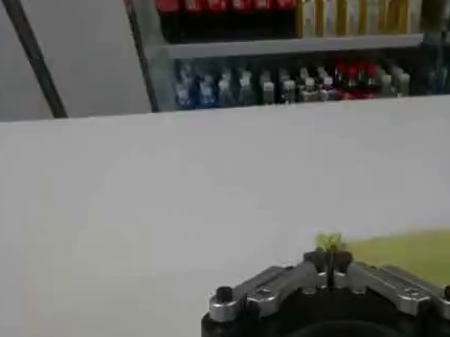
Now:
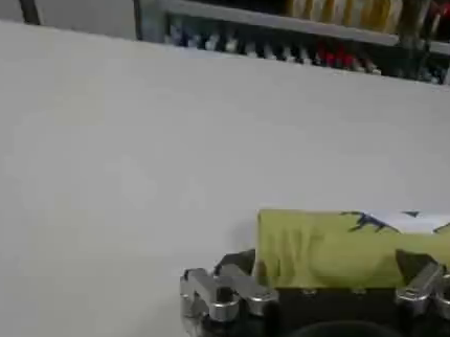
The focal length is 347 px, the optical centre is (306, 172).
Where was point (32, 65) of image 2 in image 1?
[21, 178]
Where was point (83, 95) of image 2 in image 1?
[79, 213]
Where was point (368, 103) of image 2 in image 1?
[431, 139]
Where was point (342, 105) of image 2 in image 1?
[401, 151]
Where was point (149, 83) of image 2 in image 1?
[159, 172]
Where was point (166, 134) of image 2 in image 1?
[188, 257]
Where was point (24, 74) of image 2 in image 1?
[10, 195]
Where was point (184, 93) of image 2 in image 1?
[203, 179]
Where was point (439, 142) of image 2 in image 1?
out of view
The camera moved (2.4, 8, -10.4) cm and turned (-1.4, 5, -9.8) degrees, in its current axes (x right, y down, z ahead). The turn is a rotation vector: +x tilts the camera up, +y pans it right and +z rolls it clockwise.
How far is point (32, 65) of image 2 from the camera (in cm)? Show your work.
Match in image 1: (21, 178)
Lens distortion: small
Without the rotation = (21, 178) rotated by (1.4, -5, 9.8) degrees = (-30, 114)
Parallax in x = -30 − 32 = -62 px
Pixels from centre = -30 − 306 = -336 px
Depth = (focal length × move right − pixels from centre × move ahead) ÷ parallax = (347 × 2.4 − (-336) × (-10.4)) ÷ (-62) = (832.8 − 3494.4) ÷ (-62) = -2661.6 ÷ (-62) = 42.9 cm
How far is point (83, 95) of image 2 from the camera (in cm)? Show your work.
Match in image 1: (79, 213)
Lens distortion: small
Without the rotation = (79, 213) rotated by (1.4, -5, 9.8) degrees = (30, 162)
Parallax in y = 162 − 95 = 67 px
Pixels from centre = 162 − 172 = -10 px
Depth = (focal length × move down − pixels from centre × move ahead) ÷ parallax = (347 × 8 − (-10) × (-10.4)) ÷ 67 = (2776 − 104) ÷ 67 = 2672 ÷ 67 = 39.9 cm
